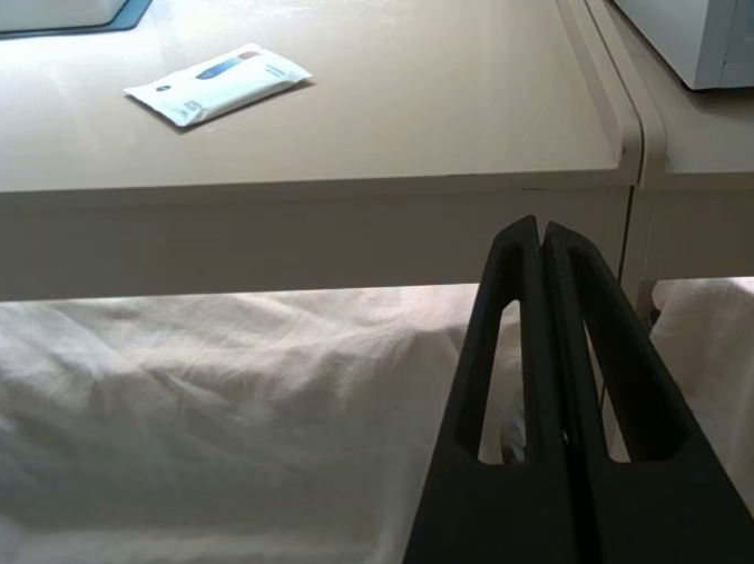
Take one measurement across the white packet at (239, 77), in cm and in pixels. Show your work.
Actual span ≈ 12.1 cm
Opposite edges: (152, 111), (289, 59)
Apparent span = √((289 - 152)² + (111 - 59)²) = 147 px
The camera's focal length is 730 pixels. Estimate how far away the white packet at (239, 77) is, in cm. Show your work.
Distance = focal length × actual span / apparent span = 730 × 12.1 / 147 = 60.1 cm
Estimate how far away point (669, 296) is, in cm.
83.5
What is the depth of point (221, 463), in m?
0.816
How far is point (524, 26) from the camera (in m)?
0.705
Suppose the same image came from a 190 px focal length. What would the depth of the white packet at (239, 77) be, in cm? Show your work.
Distance = focal length × actual span / apparent span = 190 × 12.1 / 147 = 15.6 cm
